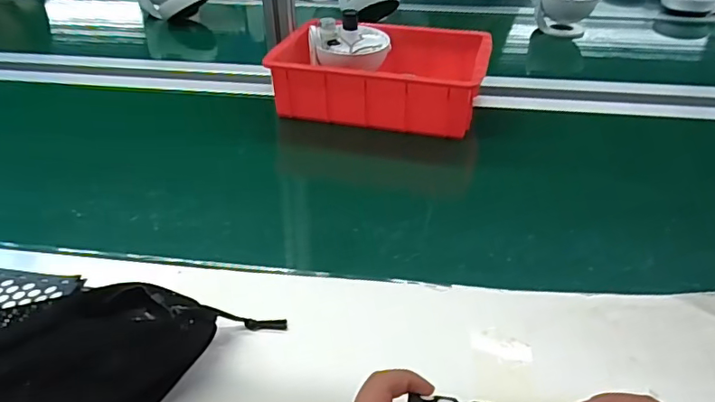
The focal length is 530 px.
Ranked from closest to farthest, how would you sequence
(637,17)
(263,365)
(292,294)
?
(263,365)
(292,294)
(637,17)

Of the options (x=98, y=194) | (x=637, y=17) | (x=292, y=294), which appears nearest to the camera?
(x=292, y=294)

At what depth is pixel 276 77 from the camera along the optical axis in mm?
722

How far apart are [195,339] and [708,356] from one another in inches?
15.47

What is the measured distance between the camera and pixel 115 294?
14.92 inches

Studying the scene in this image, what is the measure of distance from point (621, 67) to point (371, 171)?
0.771 metres

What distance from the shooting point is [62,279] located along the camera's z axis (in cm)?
46.8

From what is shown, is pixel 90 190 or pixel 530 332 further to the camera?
pixel 90 190

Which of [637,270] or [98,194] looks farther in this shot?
[98,194]

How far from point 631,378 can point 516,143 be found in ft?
1.799

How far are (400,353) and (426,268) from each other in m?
0.103

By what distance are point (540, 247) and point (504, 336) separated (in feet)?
0.415

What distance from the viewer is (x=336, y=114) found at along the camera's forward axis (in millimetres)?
724

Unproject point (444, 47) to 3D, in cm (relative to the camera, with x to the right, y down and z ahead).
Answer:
(13.6, -24.1, 83.0)

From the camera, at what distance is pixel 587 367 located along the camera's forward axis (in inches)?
15.68

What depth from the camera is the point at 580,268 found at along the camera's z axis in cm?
49.3

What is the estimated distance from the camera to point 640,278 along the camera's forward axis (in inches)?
19.05

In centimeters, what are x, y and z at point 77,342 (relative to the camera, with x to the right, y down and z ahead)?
(-18.8, 9.5, 35.6)

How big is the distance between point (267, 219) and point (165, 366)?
20.8 centimetres

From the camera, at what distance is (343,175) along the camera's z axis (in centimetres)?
67.7

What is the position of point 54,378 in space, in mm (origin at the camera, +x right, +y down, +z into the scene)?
(-196, 115, 345)

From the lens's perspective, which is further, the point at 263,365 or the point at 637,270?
the point at 637,270

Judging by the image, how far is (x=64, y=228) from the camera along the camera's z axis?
1.778ft
